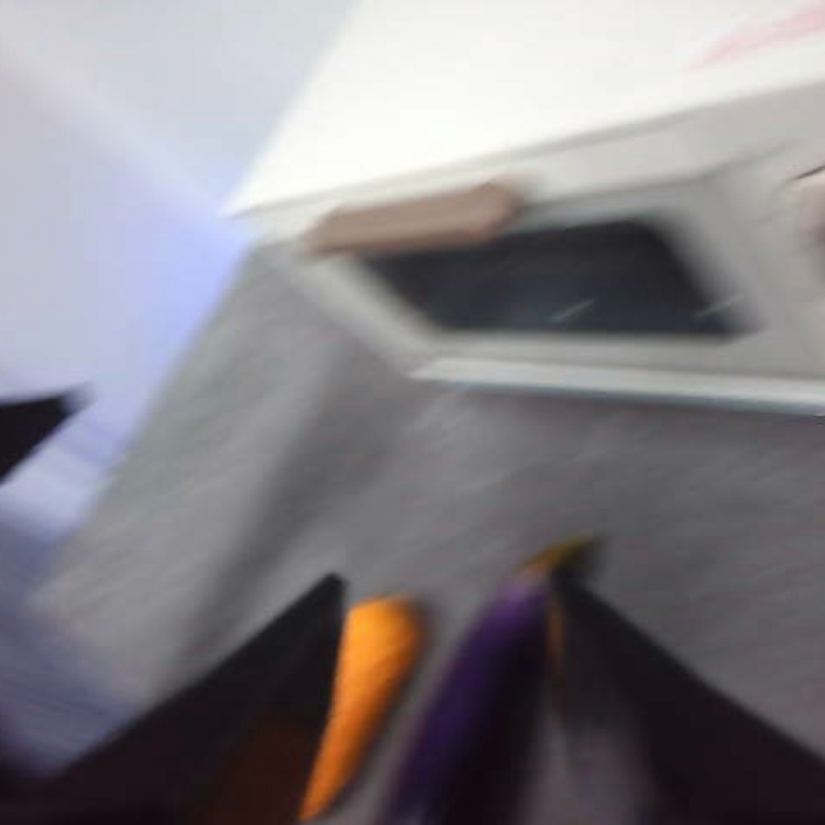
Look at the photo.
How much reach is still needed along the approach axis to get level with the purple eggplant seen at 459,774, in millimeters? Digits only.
172

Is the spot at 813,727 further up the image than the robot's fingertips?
no

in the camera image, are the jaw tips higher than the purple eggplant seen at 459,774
yes

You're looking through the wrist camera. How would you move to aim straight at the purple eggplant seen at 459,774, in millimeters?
right: 8 / down: 217

